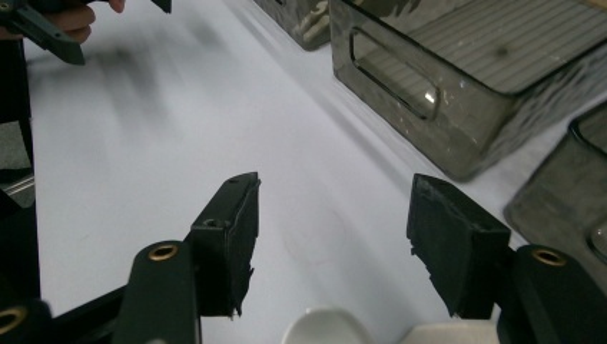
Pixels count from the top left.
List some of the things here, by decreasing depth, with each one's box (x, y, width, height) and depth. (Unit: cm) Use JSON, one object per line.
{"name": "gray transparent plastic bin", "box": [329, 0, 278, 181], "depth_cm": 15.2}
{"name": "gray transparent plastic bin", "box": [504, 103, 103, 191], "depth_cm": 14.4}

